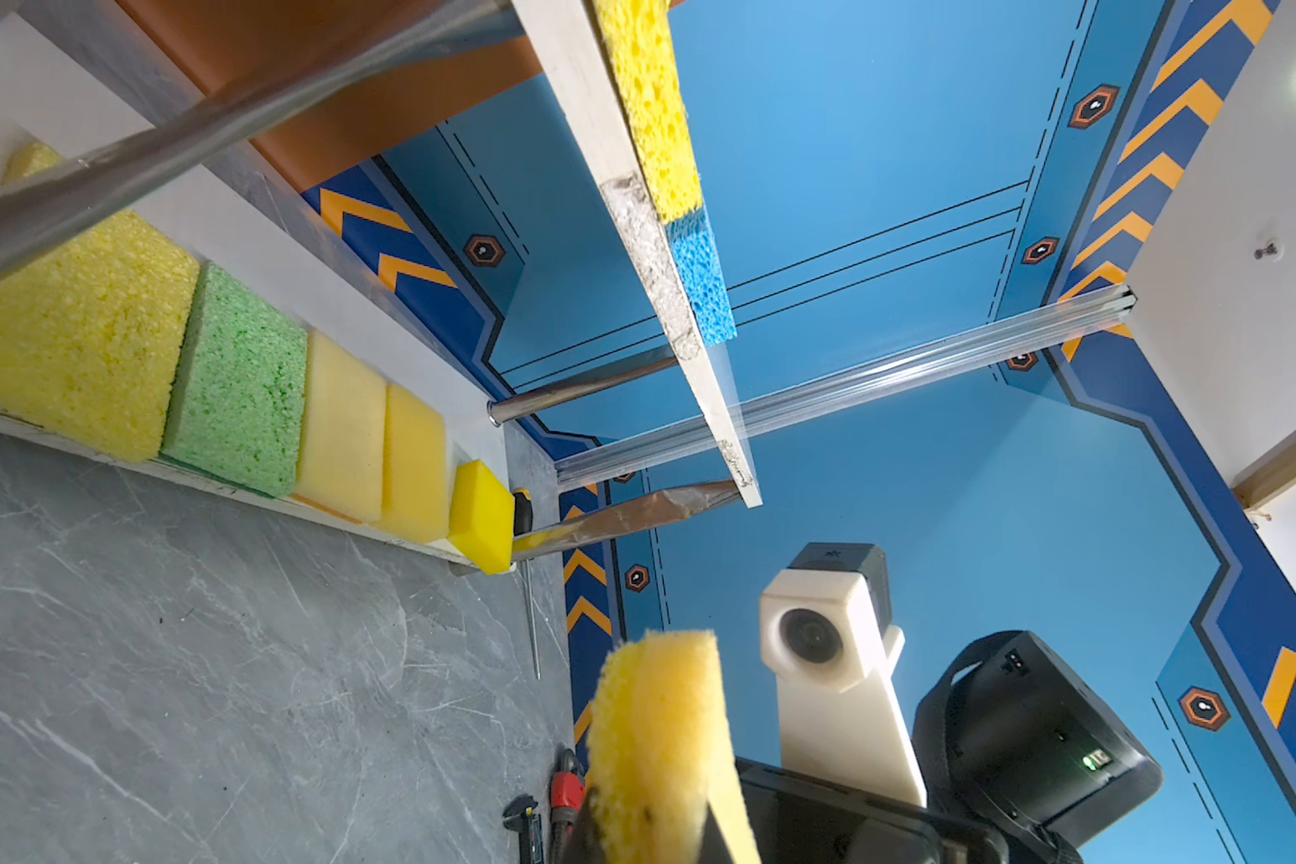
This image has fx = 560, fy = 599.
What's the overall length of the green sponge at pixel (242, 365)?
11.5 cm
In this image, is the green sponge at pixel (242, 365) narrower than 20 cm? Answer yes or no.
yes
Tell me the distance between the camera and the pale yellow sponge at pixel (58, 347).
24.7 cm
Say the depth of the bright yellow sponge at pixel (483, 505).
54.6 cm
